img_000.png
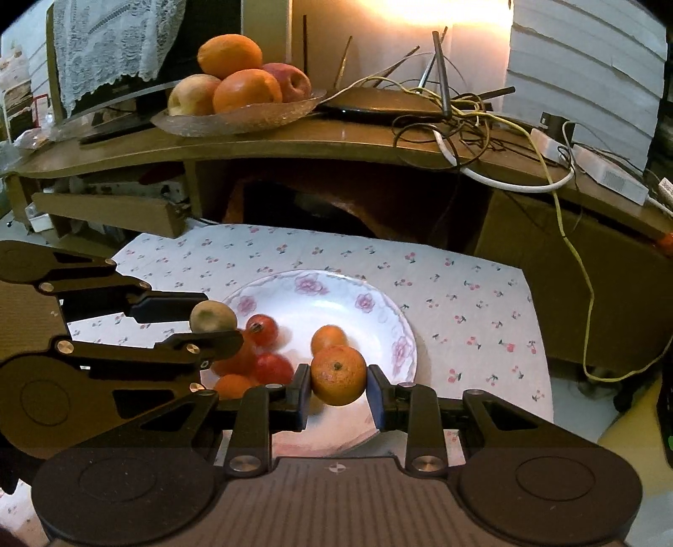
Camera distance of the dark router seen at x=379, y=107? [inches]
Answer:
Maybe 14.9 in.
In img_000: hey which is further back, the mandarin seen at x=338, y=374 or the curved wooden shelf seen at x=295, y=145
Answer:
The curved wooden shelf is further away.
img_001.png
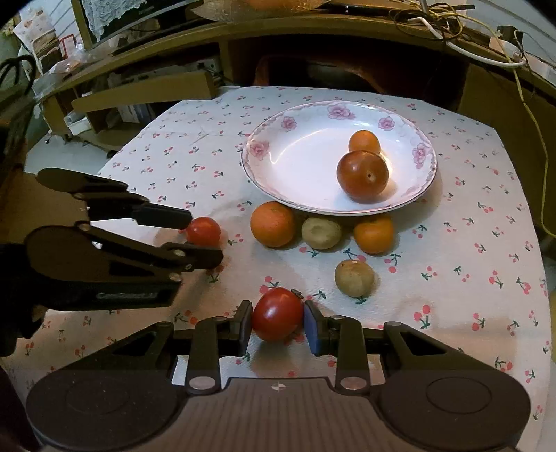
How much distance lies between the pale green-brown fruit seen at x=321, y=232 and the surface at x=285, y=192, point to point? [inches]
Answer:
Looks like 2.4 in.
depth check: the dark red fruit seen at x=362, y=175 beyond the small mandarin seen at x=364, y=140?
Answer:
Nope.
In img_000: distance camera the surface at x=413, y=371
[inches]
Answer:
Approximately 8.4 in.
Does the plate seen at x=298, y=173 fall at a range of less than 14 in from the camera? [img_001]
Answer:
Yep.
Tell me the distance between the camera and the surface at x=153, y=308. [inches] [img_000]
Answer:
It's roughly 5.9 in from the lens.
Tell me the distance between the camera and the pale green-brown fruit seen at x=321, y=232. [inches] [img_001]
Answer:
7.0 in or so.
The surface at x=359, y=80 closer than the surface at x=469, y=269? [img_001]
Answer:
Nope.
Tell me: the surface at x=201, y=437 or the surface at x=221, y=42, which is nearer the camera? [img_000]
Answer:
The surface at x=201, y=437, it seems.
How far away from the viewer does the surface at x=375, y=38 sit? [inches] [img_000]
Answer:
The depth is 19.3 in.
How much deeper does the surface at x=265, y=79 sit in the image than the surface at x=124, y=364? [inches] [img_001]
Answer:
It's 13.8 in deeper.
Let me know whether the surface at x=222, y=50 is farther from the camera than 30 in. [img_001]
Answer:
Nope.
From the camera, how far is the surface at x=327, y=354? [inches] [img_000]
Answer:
Its depth is about 5.6 in.
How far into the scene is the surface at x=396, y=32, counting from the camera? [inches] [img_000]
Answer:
About 18.5 in from the camera.
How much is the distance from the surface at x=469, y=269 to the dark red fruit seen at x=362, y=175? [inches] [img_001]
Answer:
Roughly 4.5 in.
